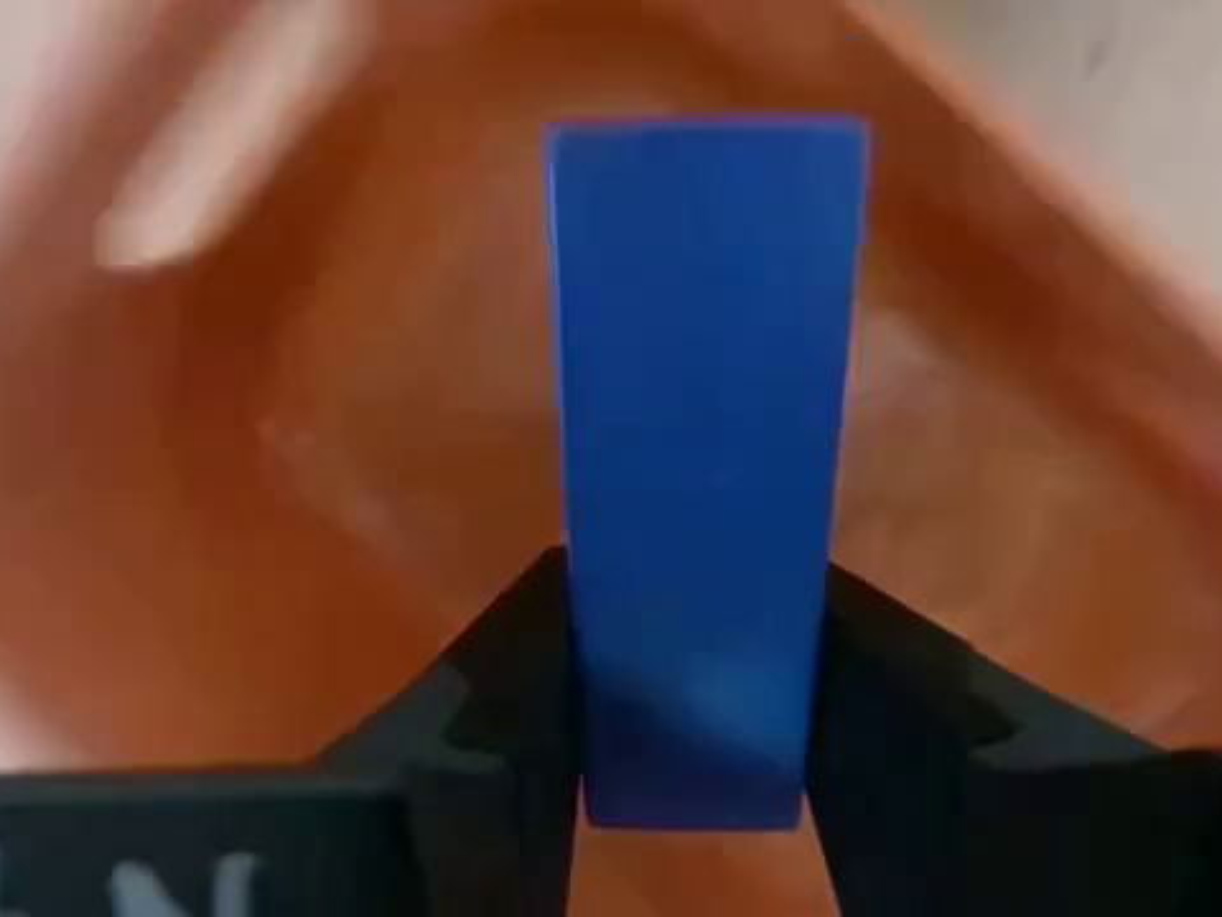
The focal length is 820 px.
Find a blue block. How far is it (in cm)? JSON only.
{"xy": [706, 207], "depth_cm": 6.5}
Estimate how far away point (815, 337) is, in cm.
6.8
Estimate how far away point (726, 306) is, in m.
0.068
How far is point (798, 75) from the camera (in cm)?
12.4
